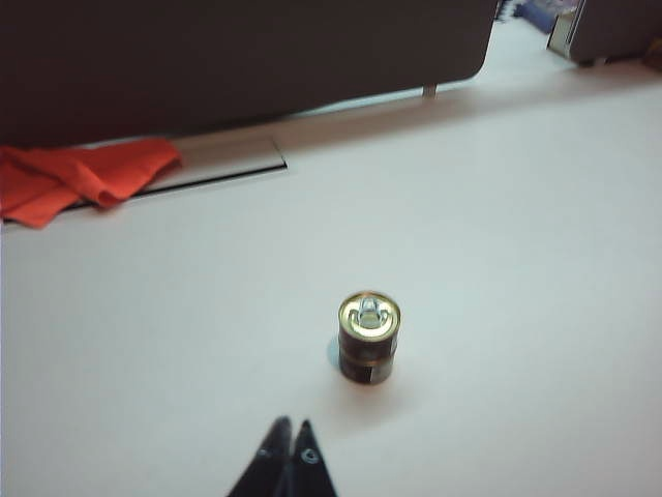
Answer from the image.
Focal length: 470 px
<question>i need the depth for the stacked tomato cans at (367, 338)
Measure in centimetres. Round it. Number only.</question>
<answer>39</answer>
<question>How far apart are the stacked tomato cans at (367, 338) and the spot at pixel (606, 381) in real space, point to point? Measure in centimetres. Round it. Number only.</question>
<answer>24</answer>
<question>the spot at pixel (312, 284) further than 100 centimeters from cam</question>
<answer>No</answer>
